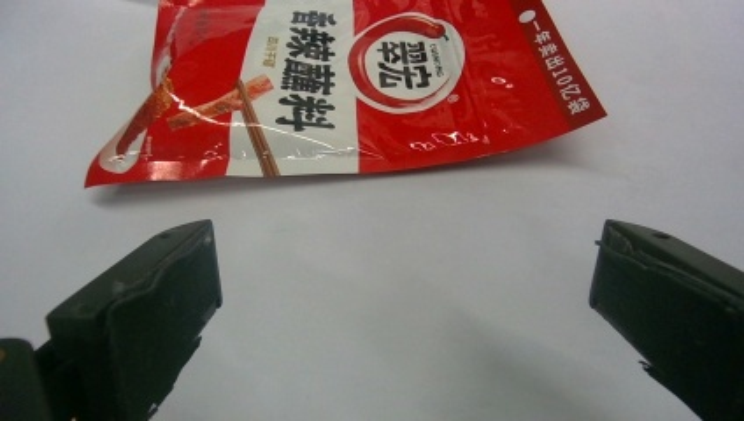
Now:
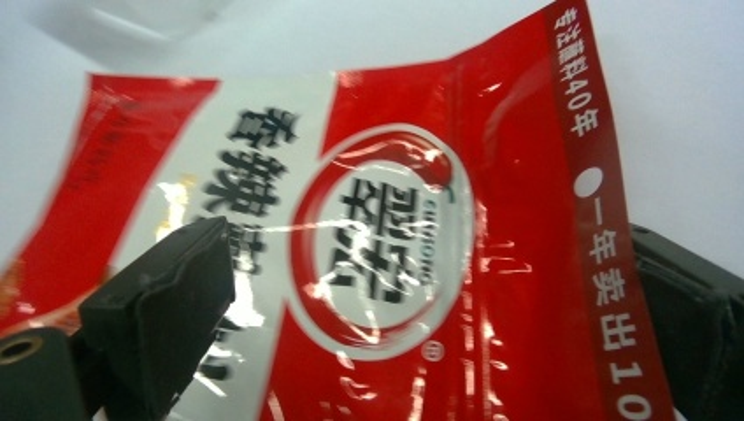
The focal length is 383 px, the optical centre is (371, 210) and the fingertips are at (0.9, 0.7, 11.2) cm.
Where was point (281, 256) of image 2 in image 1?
[346, 78]
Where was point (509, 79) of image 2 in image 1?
out of view
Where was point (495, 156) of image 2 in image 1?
[469, 16]
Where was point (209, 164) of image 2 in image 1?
[285, 33]
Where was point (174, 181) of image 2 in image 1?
[265, 41]
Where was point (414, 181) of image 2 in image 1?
[421, 38]
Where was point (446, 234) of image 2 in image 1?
[447, 54]
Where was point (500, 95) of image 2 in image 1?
out of view
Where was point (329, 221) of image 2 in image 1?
[372, 61]
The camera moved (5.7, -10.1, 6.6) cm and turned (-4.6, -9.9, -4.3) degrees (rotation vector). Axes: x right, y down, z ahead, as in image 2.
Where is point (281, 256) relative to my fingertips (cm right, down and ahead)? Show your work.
Same point in image 1: (346, 78)
Lens distortion: small
With the camera's turn undone = (346, 78) rotated by (4.6, 9.9, 4.3) degrees = (424, 43)
Shift in y = 43 - 256 = -213 px
Pixels from centre = 43 - 210 = -167 px
Depth = (focal length * move down - pixels from centre * move ahead) / shift = (383 * (-10.1) - (-167) * 6.6) / (-213) = (-3868.3 - (-1102.2)) / (-213) = -2766.1 / (-213) = 13.0 cm
Right of the camera = (x - centre x) * depth / focal length = (281 - 371) * 13.0 / 383 = -3.1 cm
Down from the camera = (y - centre y) * depth / focal length = (256 - 210) * 13.0 / 383 = 1.6 cm
From the fingertips = (right, down, depth) - fingertips = (-3.1, 1.6, 13.0) - (0.9, 0.7, 11.2) = (-4.0, 0.9, 1.8) cm
Between the fingers? maybe
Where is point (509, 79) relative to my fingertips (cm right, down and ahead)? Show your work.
Same point in image 1: out of view, so can't triangulate
Estimated depth: about 13.5 cm
Right of the camera = (x - centre x) * depth / focal length = (509 - 371) * 13.5 / 383 = 4.9 cm
Down from the camera = (y - centre y) * depth / focal length = (79 - 210) * 13.5 / 383 = -4.6 cm
From the fingertips = (right, down, depth) - fingertips = (4.9, -4.6, 13.5) - (0.9, 0.7, 11.2) = (4.0, -5.3, 2.3) cm
Between the fingers? no
